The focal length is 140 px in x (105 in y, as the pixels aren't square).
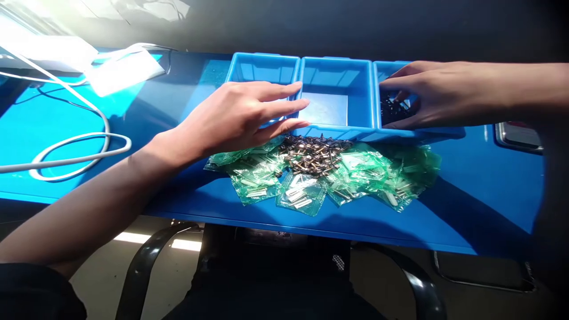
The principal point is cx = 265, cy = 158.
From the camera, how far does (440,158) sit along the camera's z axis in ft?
0.642

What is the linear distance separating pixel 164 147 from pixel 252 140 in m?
0.088

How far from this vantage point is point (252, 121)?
0.119 meters

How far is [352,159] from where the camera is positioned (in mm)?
188

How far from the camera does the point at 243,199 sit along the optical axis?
186 millimetres

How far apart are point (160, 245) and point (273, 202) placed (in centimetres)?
28.3

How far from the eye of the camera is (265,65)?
0.216 m

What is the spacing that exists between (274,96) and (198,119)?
0.081m

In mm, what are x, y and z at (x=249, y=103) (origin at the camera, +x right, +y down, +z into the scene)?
(-13, -58, 112)

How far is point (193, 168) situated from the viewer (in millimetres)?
199

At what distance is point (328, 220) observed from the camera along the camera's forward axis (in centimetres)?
18.1

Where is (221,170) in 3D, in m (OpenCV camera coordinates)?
(-0.063, 0.023, 0.200)

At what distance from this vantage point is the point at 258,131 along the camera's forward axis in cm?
14.7

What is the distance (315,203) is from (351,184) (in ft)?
0.193

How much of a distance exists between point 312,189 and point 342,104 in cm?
19.3

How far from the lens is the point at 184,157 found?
0.141 metres

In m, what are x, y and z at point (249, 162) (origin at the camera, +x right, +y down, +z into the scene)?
(-0.023, 0.008, 0.193)
